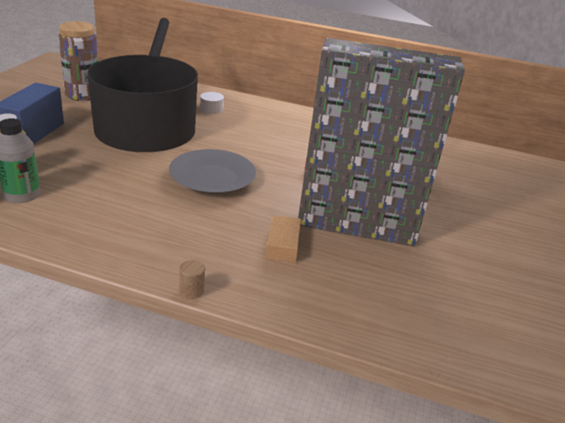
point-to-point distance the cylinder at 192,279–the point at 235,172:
327 mm
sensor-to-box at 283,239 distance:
815 mm
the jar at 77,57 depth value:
1139 mm
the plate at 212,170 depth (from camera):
1001 mm
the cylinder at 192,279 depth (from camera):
712 mm
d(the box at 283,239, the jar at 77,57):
628 mm
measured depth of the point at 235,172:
1000 mm
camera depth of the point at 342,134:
798 mm
